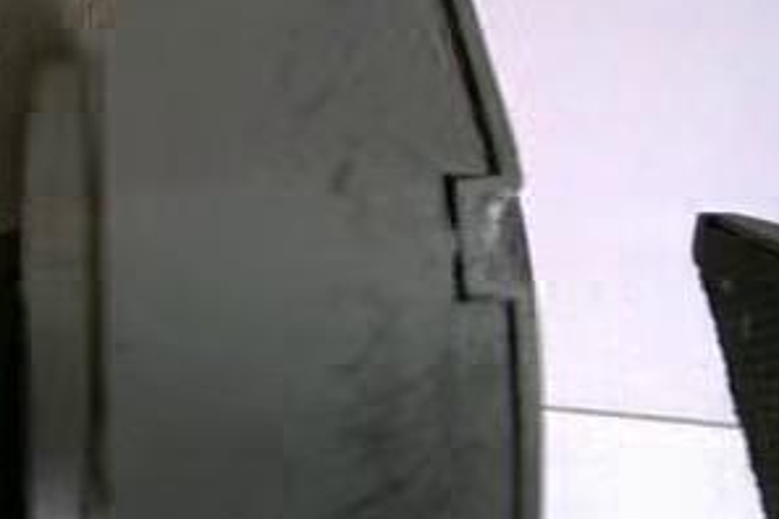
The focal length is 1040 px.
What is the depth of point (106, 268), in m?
0.07
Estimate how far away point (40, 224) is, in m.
0.08
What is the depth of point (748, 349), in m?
0.09
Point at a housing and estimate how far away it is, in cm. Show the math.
Location: (255, 313)
Edge pixels: (35, 326), (533, 326)
Size in the image = 533 - 35 = 498 px
Real size ≈ 3.6 cm
Distance from the camera = focal length * real size / size in the image = 1040 * 3.6 / 498 = 7.5 cm
